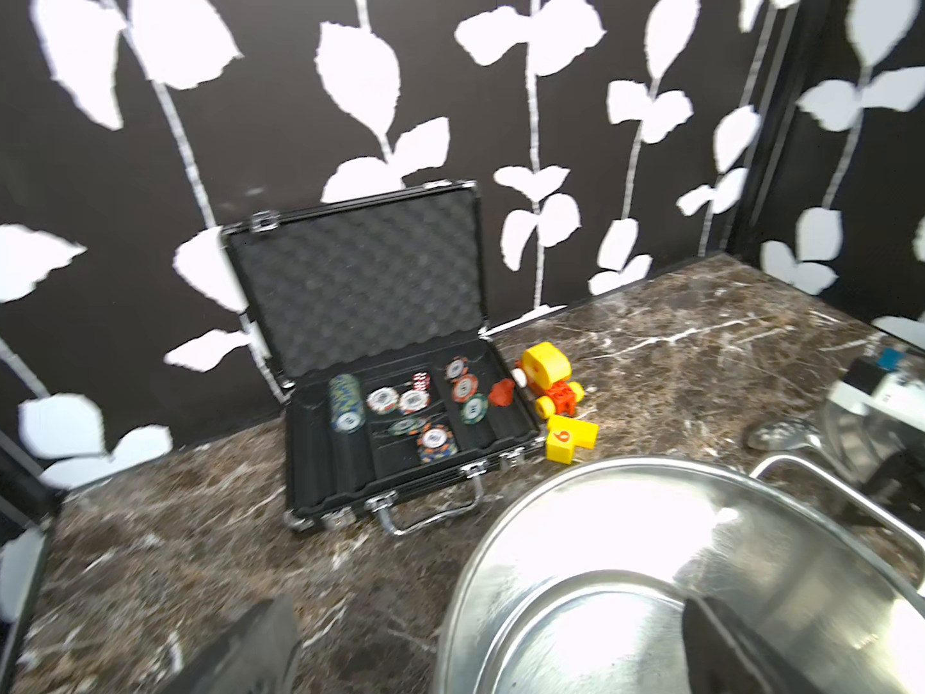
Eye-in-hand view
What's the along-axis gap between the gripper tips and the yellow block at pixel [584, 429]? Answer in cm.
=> 37.7 centimeters.
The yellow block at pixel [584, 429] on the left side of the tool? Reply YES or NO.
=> NO.
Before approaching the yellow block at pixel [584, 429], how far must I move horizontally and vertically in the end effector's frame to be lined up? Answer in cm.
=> 11.9 centimeters right; 20.9 centimeters down.
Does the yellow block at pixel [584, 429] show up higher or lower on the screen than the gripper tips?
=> Higher.
